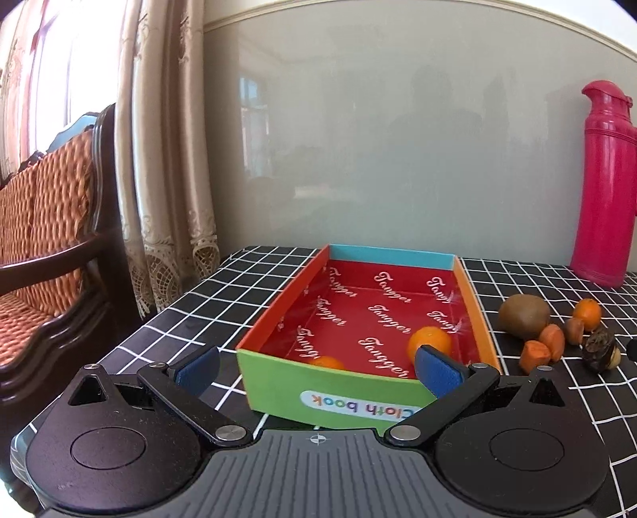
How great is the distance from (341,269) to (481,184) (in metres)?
0.33

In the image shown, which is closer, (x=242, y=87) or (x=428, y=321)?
(x=428, y=321)

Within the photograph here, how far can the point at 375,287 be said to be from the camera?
0.38m

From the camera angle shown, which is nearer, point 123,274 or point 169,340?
point 169,340

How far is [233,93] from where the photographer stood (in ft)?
1.77

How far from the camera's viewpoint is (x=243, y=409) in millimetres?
203

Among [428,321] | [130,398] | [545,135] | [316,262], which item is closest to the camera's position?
[130,398]

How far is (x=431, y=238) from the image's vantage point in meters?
0.54

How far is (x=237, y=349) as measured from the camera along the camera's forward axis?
0.18 m

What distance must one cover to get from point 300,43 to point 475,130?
0.38m

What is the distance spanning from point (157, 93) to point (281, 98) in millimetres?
255

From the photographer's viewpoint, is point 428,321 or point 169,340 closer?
point 169,340

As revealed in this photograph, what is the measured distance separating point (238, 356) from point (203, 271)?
0.47m

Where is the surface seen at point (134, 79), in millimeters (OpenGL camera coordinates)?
(-362, 383, -406)

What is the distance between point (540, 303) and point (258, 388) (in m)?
0.28

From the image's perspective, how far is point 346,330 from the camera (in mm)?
299

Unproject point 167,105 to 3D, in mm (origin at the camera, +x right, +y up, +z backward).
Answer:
(-306, 341, -472)

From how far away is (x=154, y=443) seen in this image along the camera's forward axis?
1.99 inches

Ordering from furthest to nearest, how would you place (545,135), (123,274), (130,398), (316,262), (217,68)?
(123,274), (217,68), (545,135), (316,262), (130,398)

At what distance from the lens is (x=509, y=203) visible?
0.47 metres

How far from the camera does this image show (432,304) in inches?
13.52

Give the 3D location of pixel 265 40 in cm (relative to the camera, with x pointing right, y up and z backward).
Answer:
(-11.3, 49.6, -47.8)

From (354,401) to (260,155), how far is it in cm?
54.2
